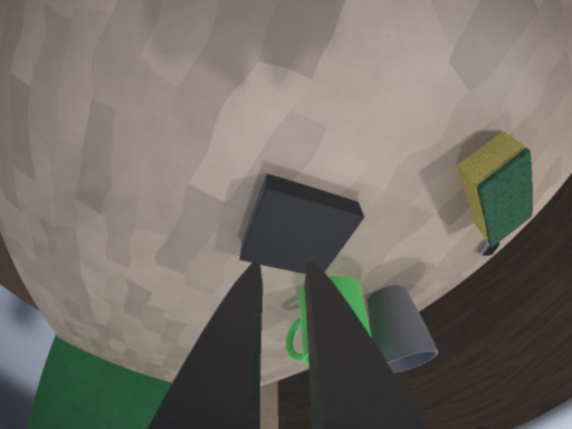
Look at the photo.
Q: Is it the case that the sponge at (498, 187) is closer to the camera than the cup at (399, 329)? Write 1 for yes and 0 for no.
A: 1
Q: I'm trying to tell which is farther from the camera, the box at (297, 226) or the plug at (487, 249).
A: The plug sits farther back.
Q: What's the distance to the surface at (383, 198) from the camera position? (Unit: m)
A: Depth: 0.206 m.
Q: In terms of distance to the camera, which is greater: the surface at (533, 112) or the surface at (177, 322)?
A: Probably the surface at (177, 322).
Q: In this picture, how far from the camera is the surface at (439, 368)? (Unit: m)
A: It's about 0.435 m away.
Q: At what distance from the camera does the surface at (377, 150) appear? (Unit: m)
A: Close to 0.178 m.
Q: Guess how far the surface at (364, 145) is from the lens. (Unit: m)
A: Estimated at 0.175 m.
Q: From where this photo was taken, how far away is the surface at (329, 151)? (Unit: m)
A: That's 0.178 m.
